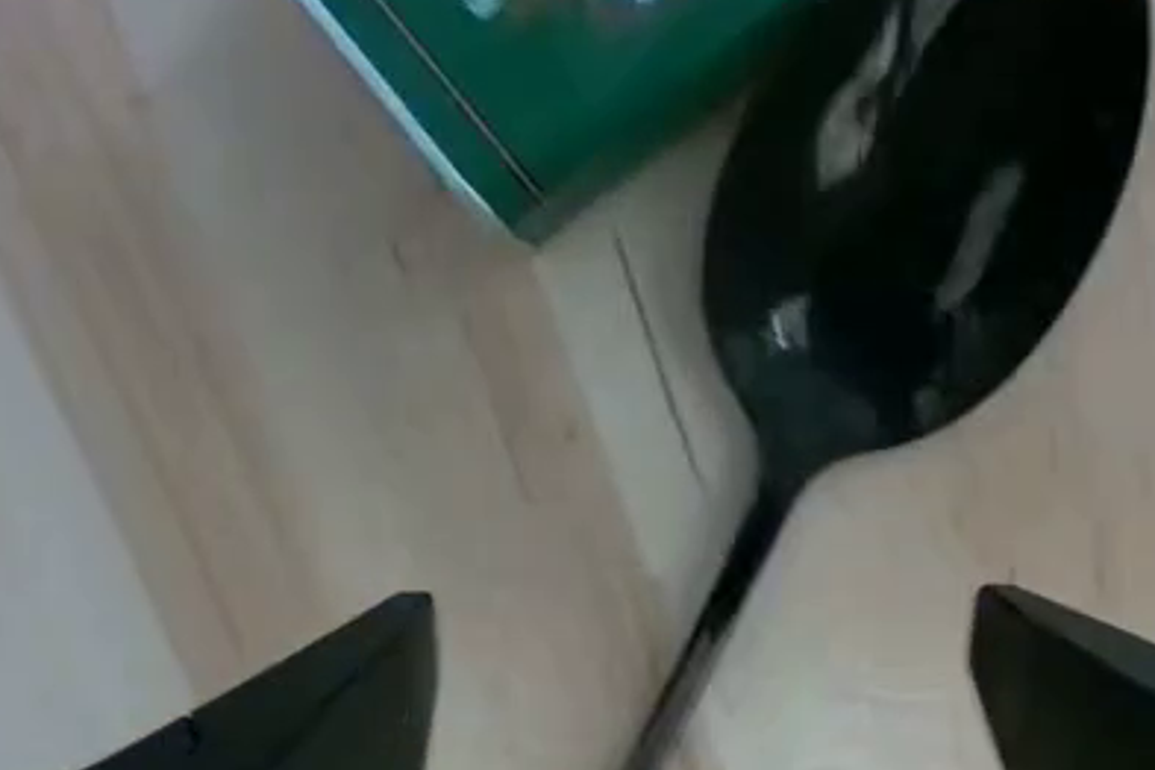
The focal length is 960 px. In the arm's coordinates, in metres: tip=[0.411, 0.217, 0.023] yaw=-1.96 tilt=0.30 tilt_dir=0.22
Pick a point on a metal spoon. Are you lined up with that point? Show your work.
Metal spoon: pixel (936, 174)
Going straight down, the gripper lands at: (743, 593)
Error right in the image ≈ 0.021 m
Error up in the image ≈ 0.053 m
Image right, in the arm's axes = (cos(yaw), sin(yaw)) = (cos(-1.96), sin(-1.96)) = (-0.379, -0.925)
Image up, in the arm's axes = (-sin(yaw), cos(yaw)) = (0.925, -0.379)
Move = error right × image right + error up × image up = 0.021 × (-0.379, -0.925) + 0.053 × (0.925, -0.379) = (0.041, -0.040) m
New position = tip + move = (0.411, 0.217) + (0.041, -0.040) = (0.452, 0.177) m
Distance to move = √(0.041² + (-0.040)²) = 0.057 m
Lined up (within 0.02 m)? 0.057 ≥ 0.02, so no
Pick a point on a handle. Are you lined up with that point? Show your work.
Handle: pixel (671, 724)
Going straight down, the gripper lands at: (743, 593)
Error right in the image ≈ -0.010 m
Error up in the image ≈ -0.019 m
Image right, in the arm's axes = (cos(yaw), sin(yaw)) = (cos(-1.96), sin(-1.96)) = (-0.379, -0.925)
Image up, in the arm's axes = (-sin(yaw), cos(yaw)) = (0.925, -0.379)
Move = error right × image right + error up × image up = -0.010 × (-0.379, -0.925) + (-0.019) × (0.925, -0.379) = (-0.014, 0.016) m
New position = tip + move = (0.411, 0.217) + (-0.014, 0.016) = (0.397, 0.233) m
Distance to move = √((-0.014)² + 0.016²) = 0.021 m
Lined up (within 0.02 m)? 0.021 ≥ 0.02, so no
